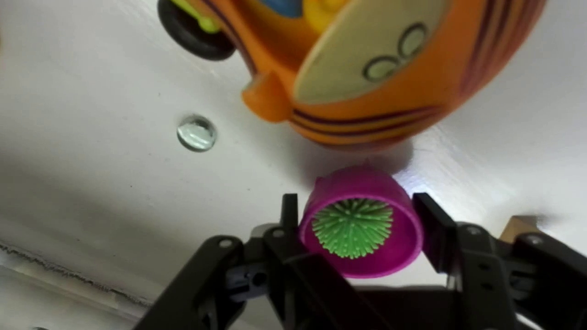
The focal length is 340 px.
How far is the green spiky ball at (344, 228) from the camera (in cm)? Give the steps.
True size ≈ 3.6 cm
Endpoints: (312, 228), (389, 228)
Size in pixels = 389 - 312 = 77 px
Depth = focal length × true size / size in pixels = 340 × 3.6 / 77 = 15.9 cm
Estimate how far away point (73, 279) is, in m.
0.268
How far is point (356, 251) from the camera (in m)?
0.163
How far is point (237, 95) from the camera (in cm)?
15.6
